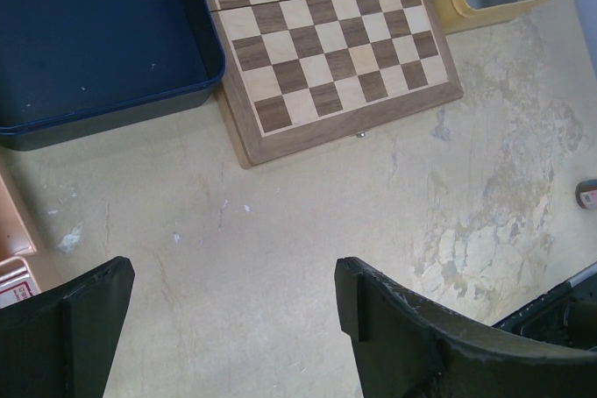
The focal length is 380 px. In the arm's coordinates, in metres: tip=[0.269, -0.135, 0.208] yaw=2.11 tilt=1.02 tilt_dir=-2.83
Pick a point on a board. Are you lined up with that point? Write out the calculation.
Board: at (341, 64)
Going straight down, the gripper lands at: (169, 261)
Error right in the picture ~ 0.159 m
Error up in the picture ~ 0.198 m
Picture right, in the arm's axes = (cos(yaw), sin(yaw)) = (cos(2.11), sin(2.11)) = (-0.513, 0.858)
Picture up, in the arm's axes = (-sin(yaw), cos(yaw)) = (-0.858, -0.513)
Move = error right * picture right + error up * picture up = 0.159 * (-0.513, 0.858) + 0.198 * (-0.858, -0.513) = (-0.251, 0.035) m
Goal = tip + move = (0.269, -0.135) + (-0.251, 0.035) = (0.018, -0.100) m
Distance to move = sqrt((-0.251)**2 + 0.035**2) = 0.253 m
Lined up (within 0.02 m)? 0.253 >= 0.02, so no
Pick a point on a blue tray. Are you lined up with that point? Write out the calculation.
Blue tray: at (78, 62)
Going straight down, the gripper lands at: (169, 261)
Error right in the picture ~ -0.084 m
Error up in the picture ~ 0.165 m
Picture right, in the arm's axes = (cos(yaw), sin(yaw)) = (cos(2.11), sin(2.11)) = (-0.513, 0.858)
Picture up, in the arm's axes = (-sin(yaw), cos(yaw)) = (-0.858, -0.513)
Move = error right * picture right + error up * picture up = -0.084 * (-0.513, 0.858) + 0.165 * (-0.858, -0.513) = (-0.098, -0.157) m
Goal = tip + move = (0.269, -0.135) + (-0.098, -0.157) = (0.171, -0.292) m
Distance to move = sqrt((-0.098)**2 + (-0.157)**2) = 0.185 m
Lined up (within 0.02 m)? 0.185 >= 0.02, so no
